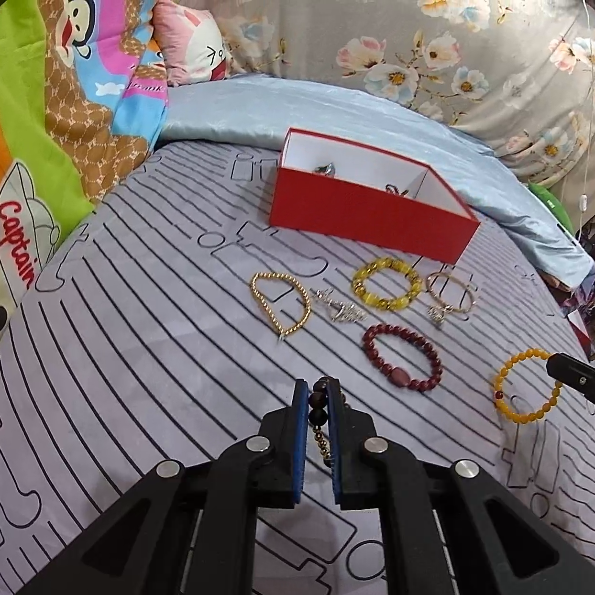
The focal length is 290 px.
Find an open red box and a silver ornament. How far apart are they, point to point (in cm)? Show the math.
Open red box: pixel (374, 224), depth ≈ 28.9 cm
Silver ornament: pixel (340, 310), depth ≈ 23.6 cm
Offset in the image plane ≈ 9.7 cm
Depth offset = 28.9 − 23.6 = 5.3 cm
Total distance = √(offset in the image plane² + depth offset²) = √(9.7² + 5.3²) = 11.1 cm
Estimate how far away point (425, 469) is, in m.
0.066
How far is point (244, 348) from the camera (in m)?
0.192
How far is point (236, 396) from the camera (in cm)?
16.8
